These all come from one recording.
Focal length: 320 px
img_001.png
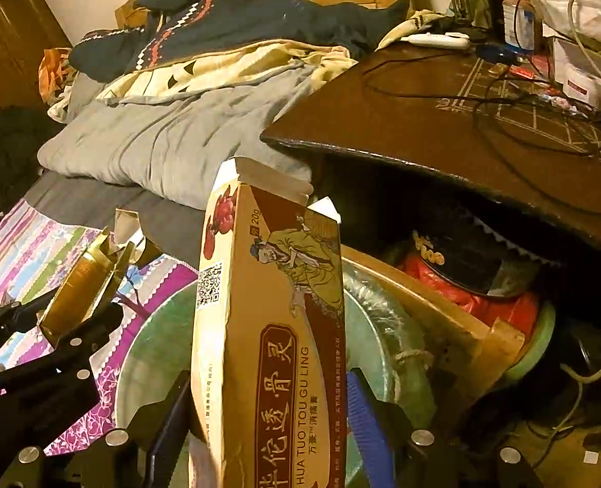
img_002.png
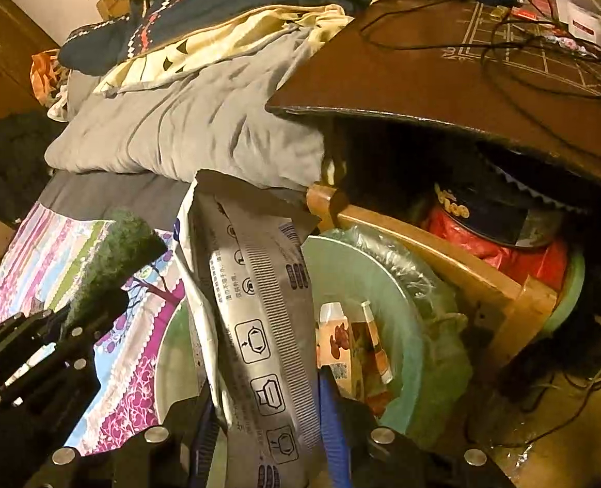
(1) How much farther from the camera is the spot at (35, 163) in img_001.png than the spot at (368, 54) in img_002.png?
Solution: 989 mm
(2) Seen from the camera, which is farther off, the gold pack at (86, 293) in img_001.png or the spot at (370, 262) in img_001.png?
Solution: the spot at (370, 262) in img_001.png
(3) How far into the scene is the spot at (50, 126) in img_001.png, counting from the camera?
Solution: 1362 mm
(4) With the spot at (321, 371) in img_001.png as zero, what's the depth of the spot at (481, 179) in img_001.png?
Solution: 152 mm
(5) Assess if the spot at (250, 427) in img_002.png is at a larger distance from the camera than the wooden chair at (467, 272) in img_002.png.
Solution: no
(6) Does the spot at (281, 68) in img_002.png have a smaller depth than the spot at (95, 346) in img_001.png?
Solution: no
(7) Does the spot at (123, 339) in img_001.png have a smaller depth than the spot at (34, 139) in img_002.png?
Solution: yes
